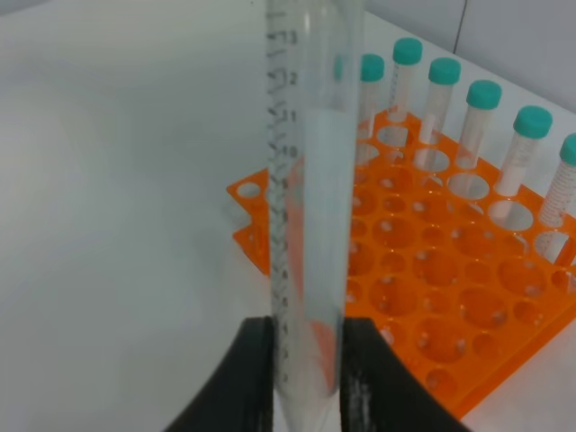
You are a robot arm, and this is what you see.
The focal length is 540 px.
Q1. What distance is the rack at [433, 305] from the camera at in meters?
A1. 0.327 metres

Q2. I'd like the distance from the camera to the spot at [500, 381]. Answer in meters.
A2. 0.334 metres

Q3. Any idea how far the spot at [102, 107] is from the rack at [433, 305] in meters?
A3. 0.386 metres

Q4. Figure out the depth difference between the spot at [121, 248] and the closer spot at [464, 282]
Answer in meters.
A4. 0.087 metres

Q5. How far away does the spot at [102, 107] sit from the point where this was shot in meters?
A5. 0.546 metres

